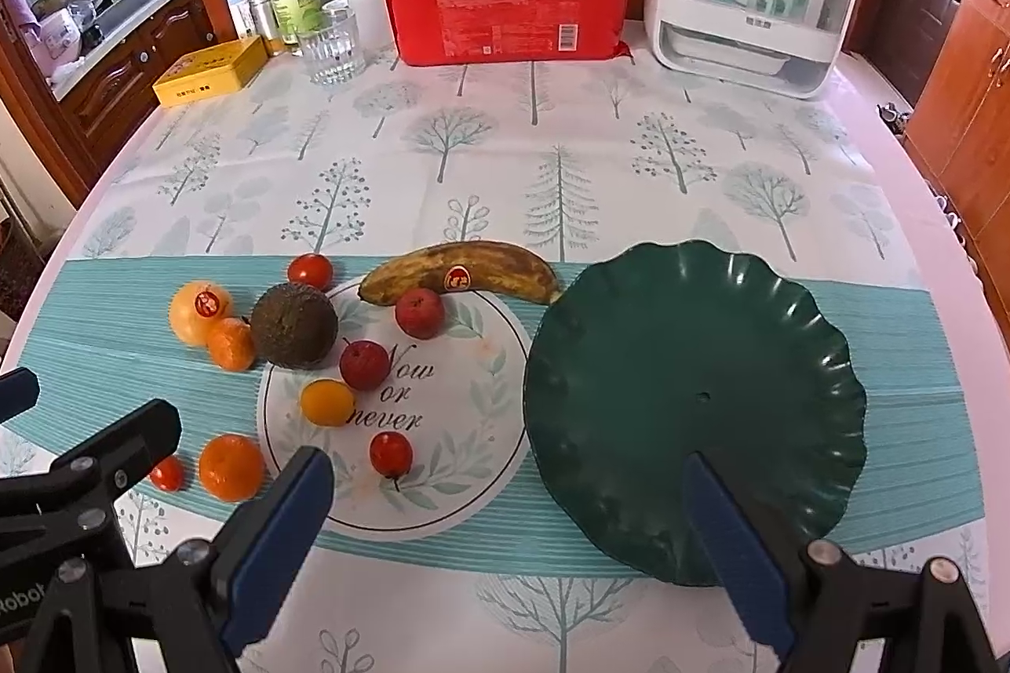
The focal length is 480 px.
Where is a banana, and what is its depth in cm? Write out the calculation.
Pixel: (507, 269)
Edge pixels: (370, 272), (553, 272)
Apparent size = 553 − 370 = 183 px
Physical size ≈ 13.4 cm
Depth = focal length × physical size / apparent size = 480 × 13.4 / 183 = 35.1 cm
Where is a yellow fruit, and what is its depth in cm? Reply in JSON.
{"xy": [329, 403], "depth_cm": 29.2}
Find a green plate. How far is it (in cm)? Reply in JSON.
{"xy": [669, 354], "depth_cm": 31.7}
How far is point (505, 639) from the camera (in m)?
0.233
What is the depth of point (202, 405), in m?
0.316
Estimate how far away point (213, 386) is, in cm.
32.5
